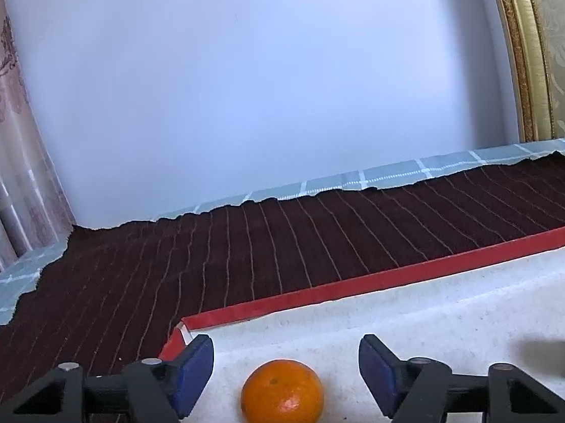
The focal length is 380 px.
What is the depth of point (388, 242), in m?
0.344
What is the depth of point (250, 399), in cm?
17.9
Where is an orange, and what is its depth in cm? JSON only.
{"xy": [281, 400], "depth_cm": 17.3}
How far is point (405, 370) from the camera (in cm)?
10.3
